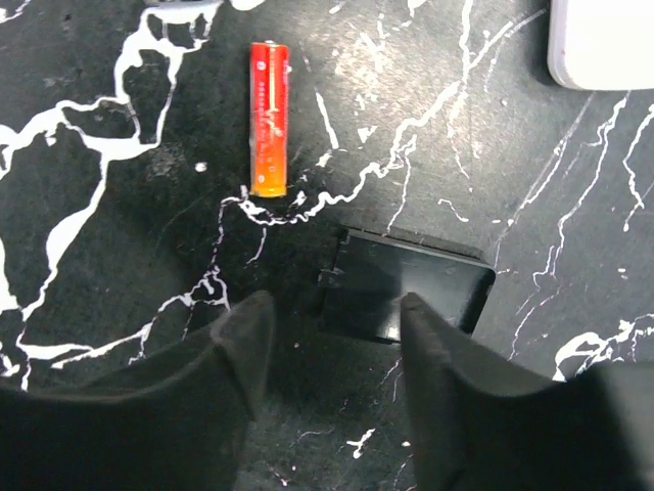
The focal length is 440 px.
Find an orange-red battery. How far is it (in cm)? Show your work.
Pixel: (270, 53)
Edges: (270, 42), (270, 196)
Size in the image = 196 - 42 = 154 px
Physical size ≈ 4.2 cm
Distance = focal length · physical size / size in the image = 440 · 4.2 / 154 = 12.0 cm
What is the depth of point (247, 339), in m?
0.12
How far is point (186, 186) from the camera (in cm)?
13.6
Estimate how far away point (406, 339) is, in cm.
13.6
